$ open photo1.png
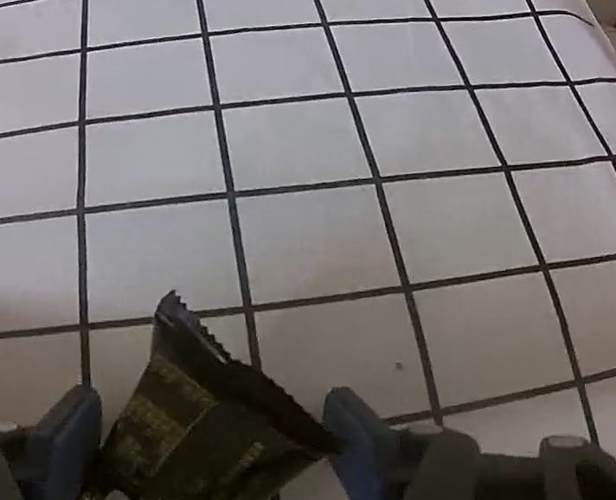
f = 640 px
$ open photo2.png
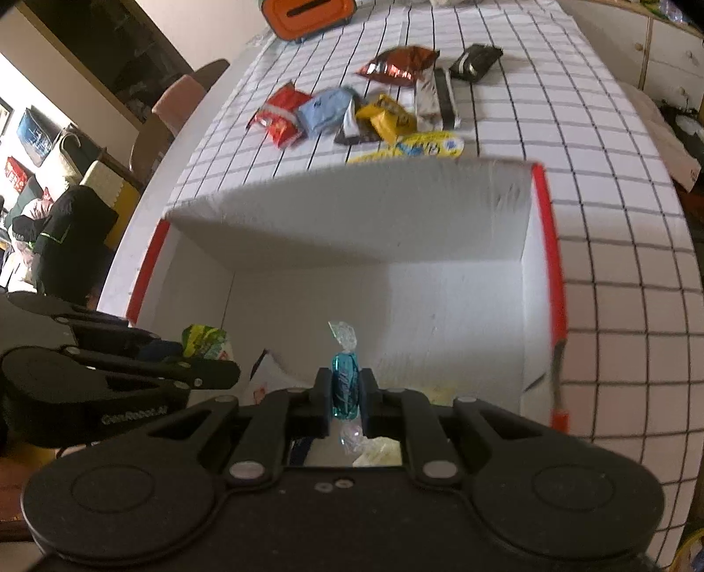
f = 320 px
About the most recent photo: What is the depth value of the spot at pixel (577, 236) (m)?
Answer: approximately 0.214 metres
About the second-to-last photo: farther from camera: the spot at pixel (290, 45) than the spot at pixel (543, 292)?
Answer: yes
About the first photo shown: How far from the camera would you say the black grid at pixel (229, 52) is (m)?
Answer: approximately 0.230 metres
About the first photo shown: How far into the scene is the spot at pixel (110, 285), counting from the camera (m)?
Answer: approximately 0.181 metres
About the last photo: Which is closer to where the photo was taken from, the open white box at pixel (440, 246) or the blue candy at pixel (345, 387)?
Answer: the blue candy
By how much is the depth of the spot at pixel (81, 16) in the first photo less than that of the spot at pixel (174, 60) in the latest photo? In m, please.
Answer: 1.835 metres
